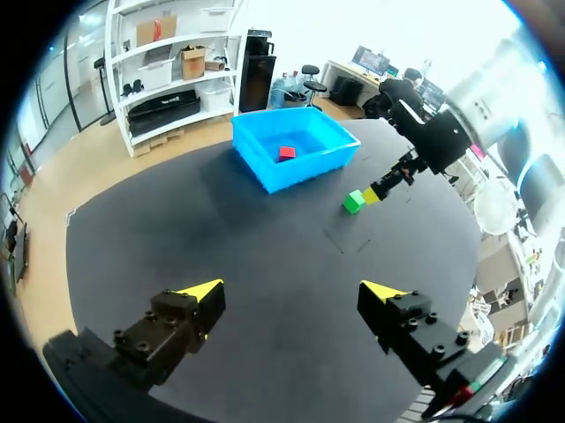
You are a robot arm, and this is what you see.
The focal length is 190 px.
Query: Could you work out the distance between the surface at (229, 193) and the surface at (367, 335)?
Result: 0.323 meters
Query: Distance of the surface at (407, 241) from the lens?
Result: 0.334 meters
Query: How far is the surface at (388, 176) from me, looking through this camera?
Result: 0.222 meters
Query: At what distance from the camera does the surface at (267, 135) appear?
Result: 0.397 meters
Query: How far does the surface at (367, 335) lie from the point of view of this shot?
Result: 0.220 meters
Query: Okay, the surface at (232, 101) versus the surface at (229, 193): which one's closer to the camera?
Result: The surface at (229, 193)
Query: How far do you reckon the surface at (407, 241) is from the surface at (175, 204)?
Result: 0.452 meters
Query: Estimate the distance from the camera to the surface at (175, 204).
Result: 0.273 meters
